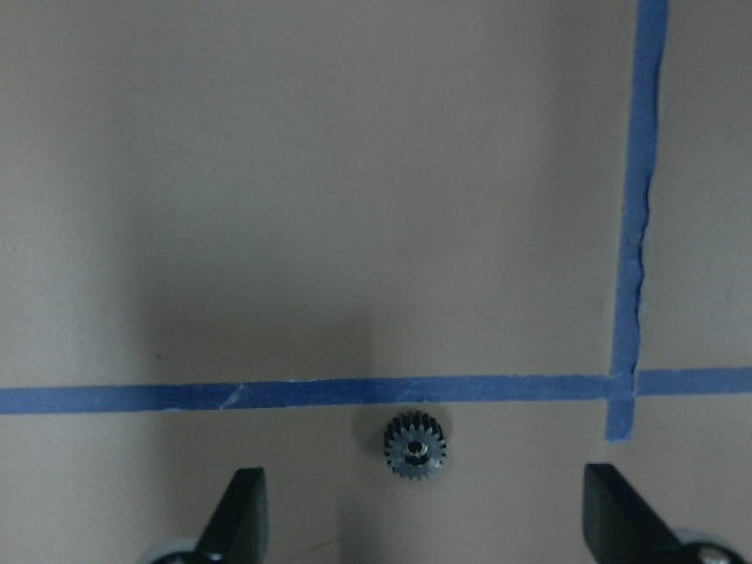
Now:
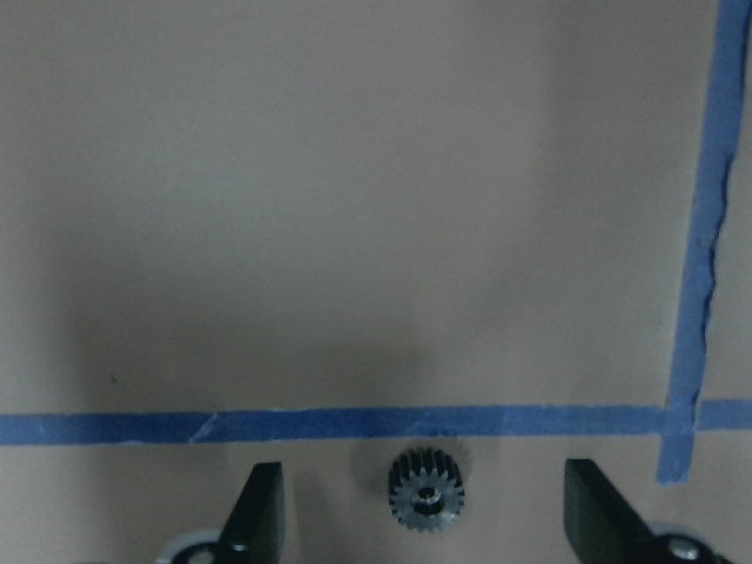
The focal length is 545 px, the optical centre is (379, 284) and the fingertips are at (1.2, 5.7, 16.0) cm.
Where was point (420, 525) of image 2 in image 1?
[410, 474]
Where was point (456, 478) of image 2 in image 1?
[439, 434]
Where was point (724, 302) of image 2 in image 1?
[652, 290]
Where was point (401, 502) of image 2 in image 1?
[394, 453]
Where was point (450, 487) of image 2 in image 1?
[434, 440]
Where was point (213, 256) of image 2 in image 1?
[240, 255]
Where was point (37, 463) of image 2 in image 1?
[91, 428]
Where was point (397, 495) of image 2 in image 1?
[391, 447]
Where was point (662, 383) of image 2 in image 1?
[605, 356]
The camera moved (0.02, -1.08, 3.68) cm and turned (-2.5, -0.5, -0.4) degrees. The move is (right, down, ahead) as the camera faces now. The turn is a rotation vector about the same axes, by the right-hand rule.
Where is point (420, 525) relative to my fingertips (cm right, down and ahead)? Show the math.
Same point in image 1: (410, 474)
Lens distortion: small
Corrected for the turn = (410, 474) rotated by (2.5, 0.5, 0.4) degrees = (413, 448)
Shift in y = 448 - 525 = -77 px
Pixels from centre = 448 - 284 = 164 px
Depth = (focal length × move down - pixels from centre × move ahead) / shift = (545 × (-1.08) - 164 × 3.68) / (-77) = (-588.6 - 603.52) / (-77) = -1192.12 / (-77) = 15.5 cm
Right of the camera = (x - centre x) × depth / focal length = (420 - 379) × 15.5 / 545 = 1.2 cm
Down from the camera = (y - centre y) × depth / focal length = (525 - 284) × 15.5 / 545 = 6.9 cm
Offset = (right, down, depth) - fingertips = (1.2, 6.9, 15.5) - (1.2, 5.7, 16.0) = (0.0, 1.2, -0.5) cm
Would closing now pinch that exact spot? maybe
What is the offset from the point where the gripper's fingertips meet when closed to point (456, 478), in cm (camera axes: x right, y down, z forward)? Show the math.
Same point in image 1: (439, 434)
Lens distortion: small
Corrected for the turn = (439, 434) rotated by (2.5, 0.5, 0.4) degrees = (442, 409)
Shift in y = 409 - 478 = -69 px
Pixels from centre = 409 - 284 = 125 px
Depth = (focal length × move down - pixels from centre × move ahead) / shift = (545 × (-1.08) - 125 × 3.68) / (-69) = (-588.6 - 460) / (-69) = -1048.6 / (-69) = 15.2 cm
Right of the camera = (x - centre x) × depth / focal length = (456 - 379) × 15.2 / 545 = 2.1 cm
Down from the camera = (y - centre y) × depth / focal length = (478 - 284) × 15.2 / 545 = 5.4 cm
Offset = (right, down, depth) - fingertips = (2.1, 5.4, 15.2) - (1.2, 5.7, 16.0) = (0.9, -0.3, -0.8) cm
Would closing now pinch that exact spot? yes
